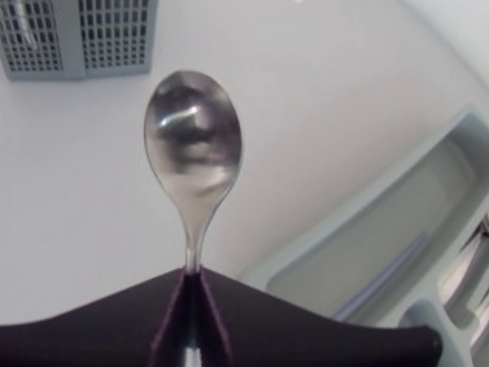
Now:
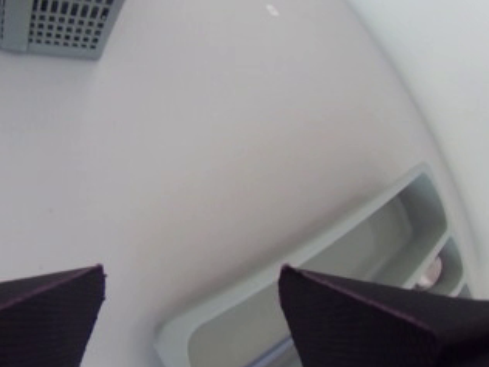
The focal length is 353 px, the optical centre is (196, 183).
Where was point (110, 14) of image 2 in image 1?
[148, 30]
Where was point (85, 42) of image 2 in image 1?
[134, 58]
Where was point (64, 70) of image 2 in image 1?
[121, 85]
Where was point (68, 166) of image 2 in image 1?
[140, 161]
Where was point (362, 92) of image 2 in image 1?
[400, 52]
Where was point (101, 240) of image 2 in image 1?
[177, 217]
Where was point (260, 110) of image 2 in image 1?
[303, 86]
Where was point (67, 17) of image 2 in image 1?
[113, 40]
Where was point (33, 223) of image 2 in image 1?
[116, 211]
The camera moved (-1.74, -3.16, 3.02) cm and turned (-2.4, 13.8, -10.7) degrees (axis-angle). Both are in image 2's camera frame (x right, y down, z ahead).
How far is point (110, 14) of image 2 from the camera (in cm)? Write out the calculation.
In image 1: (148, 30)
Lens distortion: too large to triangulate
Depth by eye ≈ 21.9 cm
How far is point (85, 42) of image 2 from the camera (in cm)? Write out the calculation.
In image 1: (134, 58)
Lens distortion: too large to triangulate
Depth by eye ≈ 24.1 cm
